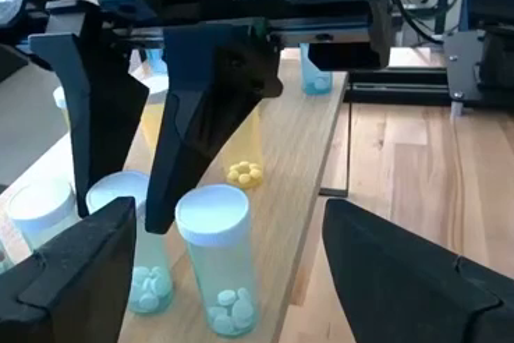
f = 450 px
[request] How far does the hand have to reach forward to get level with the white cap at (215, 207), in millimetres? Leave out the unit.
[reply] 44
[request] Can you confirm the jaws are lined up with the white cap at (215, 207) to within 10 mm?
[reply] Nope
